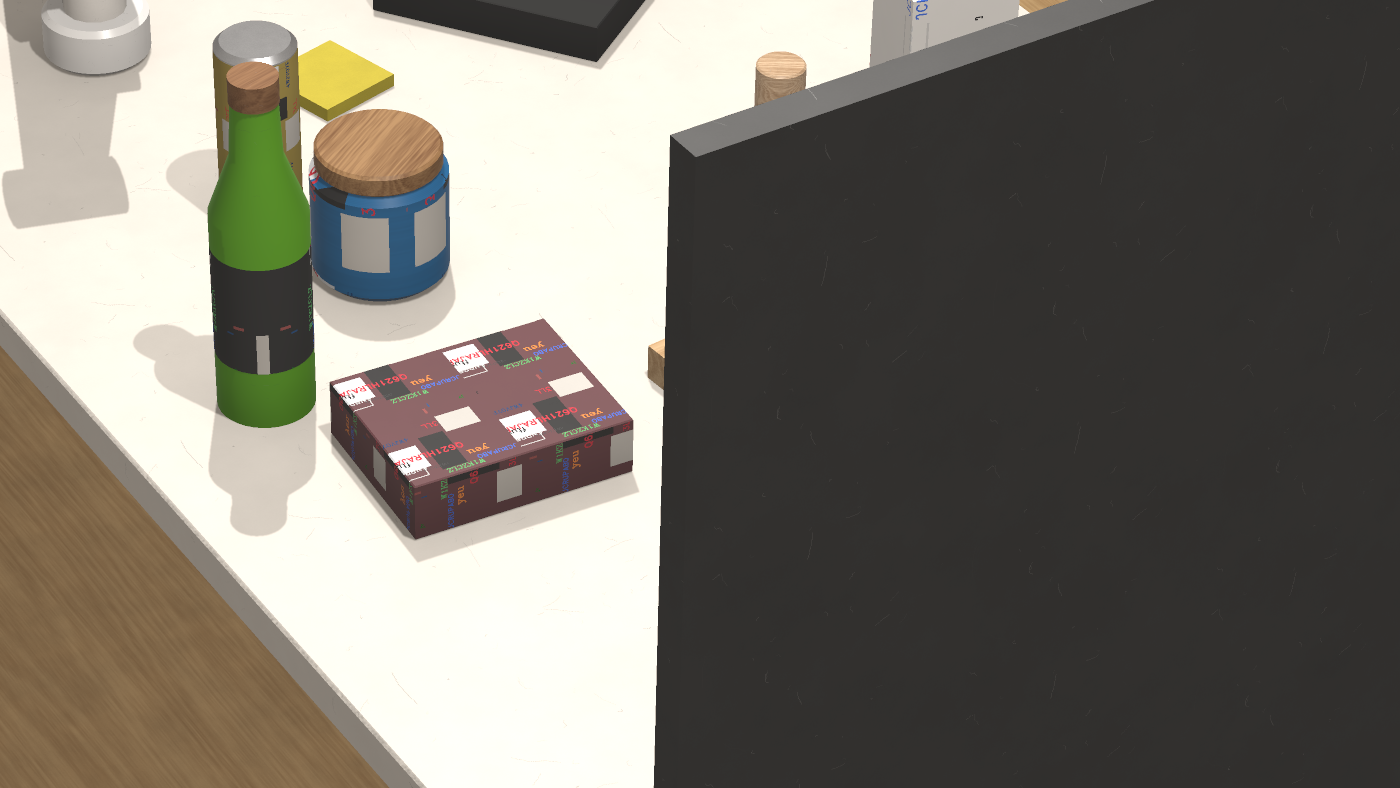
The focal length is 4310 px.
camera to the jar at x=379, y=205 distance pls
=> 2.64 meters.
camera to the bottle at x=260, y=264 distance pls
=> 2.51 meters.
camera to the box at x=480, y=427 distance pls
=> 2.53 meters.
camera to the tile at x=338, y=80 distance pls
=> 2.88 meters.
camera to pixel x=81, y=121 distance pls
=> 2.85 meters.
